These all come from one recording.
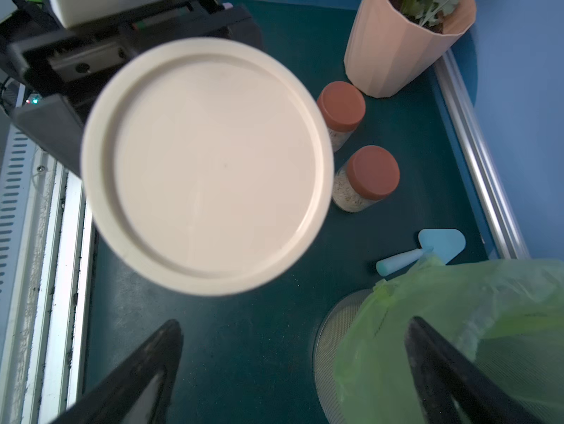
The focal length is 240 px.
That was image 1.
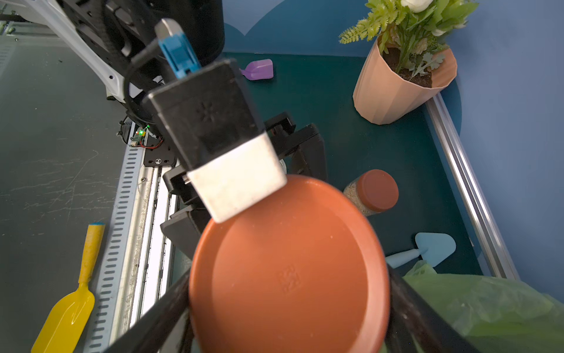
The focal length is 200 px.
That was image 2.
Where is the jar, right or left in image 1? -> right
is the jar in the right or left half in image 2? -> right
